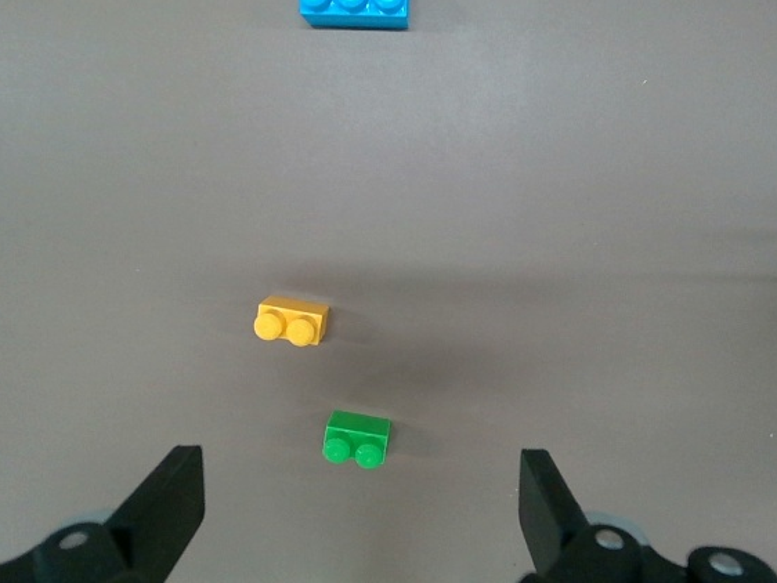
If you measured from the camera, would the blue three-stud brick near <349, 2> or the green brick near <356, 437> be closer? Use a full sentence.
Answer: The nearer to the camera, of the blue three-stud brick near <349, 2> and the green brick near <356, 437>, is the blue three-stud brick.
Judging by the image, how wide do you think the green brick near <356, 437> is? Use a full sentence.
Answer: Measured across, the green brick near <356, 437> comes to 2.4 in.
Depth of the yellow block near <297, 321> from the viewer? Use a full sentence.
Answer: Along the camera's viewing axis, the yellow block near <297, 321> is 19.8 in out.
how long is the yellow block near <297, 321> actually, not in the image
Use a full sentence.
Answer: Along its longest axis, the yellow block near <297, 321> measures 2.5 in.
